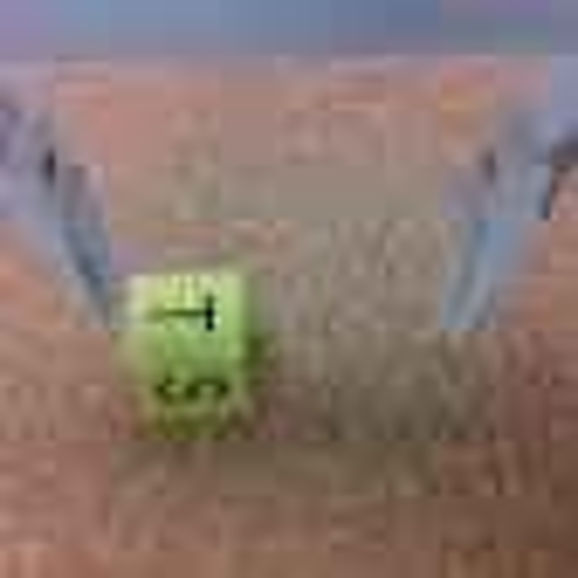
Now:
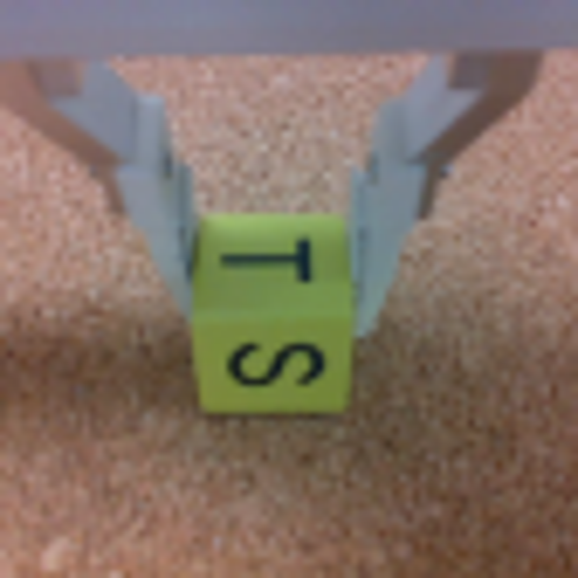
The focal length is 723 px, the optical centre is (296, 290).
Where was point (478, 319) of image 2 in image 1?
[325, 330]
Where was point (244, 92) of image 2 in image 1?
[157, 134]
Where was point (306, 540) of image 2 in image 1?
[176, 509]
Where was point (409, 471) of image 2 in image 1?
[257, 454]
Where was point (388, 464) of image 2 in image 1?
[242, 450]
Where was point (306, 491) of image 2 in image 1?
[179, 474]
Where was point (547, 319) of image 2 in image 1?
[378, 327]
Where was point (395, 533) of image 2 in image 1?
[241, 500]
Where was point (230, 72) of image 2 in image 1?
[146, 114]
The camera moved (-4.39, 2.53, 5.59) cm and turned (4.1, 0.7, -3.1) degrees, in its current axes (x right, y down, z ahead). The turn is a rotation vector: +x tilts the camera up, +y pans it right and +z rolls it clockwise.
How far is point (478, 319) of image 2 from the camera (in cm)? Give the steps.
In image 1: (325, 330)
Lens distortion: small
Corrected for the turn = (325, 330) rotated by (-4.1, -0.7, 3.1) degrees = (313, 383)
Parallax in x = 313 − 478 = -165 px
Pixels from centre = 313 − 296 = 17 px
Depth = (focal length × move right − pixels from centre × move ahead) / parallax = (723 × (-4.39) − 17 × 5.59) / (-165) = (-3173.97 − 95.03) / (-165) = -3269 / (-165) = 19.8 cm
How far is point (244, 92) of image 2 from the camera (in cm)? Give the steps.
In image 1: (157, 134)
Lens distortion: small
Corrected for the turn = (157, 134) rotated by (-4.1, -0.7, 3.1) degrees = (157, 180)
Parallax in y = 180 − 92 = 88 px
Pixels from centre = 180 − 290 = -110 px
Depth = (focal length × move down − pixels from centre × move ahead) / parallax = (723 × 2.53 − (-110) × 5.59) / 88 = (1829.19 − (-614.9)) / 88 = 2444.09 / 88 = 27.8 cm
